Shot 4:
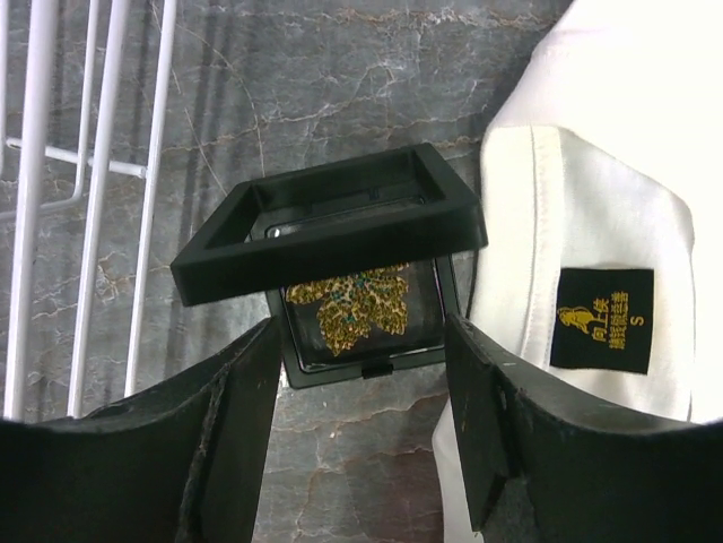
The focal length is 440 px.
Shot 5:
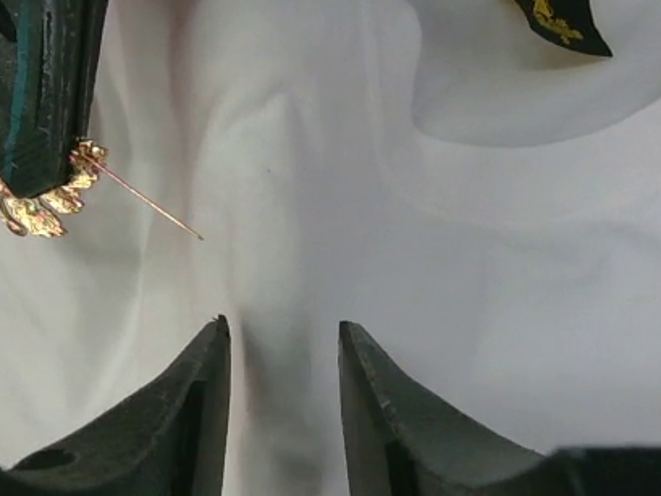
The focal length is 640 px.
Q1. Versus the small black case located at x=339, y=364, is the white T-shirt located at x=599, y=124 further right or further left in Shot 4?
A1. right

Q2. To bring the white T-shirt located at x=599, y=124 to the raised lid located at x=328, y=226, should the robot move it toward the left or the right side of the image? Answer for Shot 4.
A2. left

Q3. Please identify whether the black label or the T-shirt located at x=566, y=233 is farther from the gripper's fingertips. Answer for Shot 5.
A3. black label

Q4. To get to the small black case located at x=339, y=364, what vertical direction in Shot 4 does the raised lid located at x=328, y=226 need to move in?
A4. down

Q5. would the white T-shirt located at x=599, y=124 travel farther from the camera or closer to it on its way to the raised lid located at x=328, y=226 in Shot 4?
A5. closer

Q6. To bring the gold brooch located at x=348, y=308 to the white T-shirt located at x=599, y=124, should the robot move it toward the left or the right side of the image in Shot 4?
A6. right

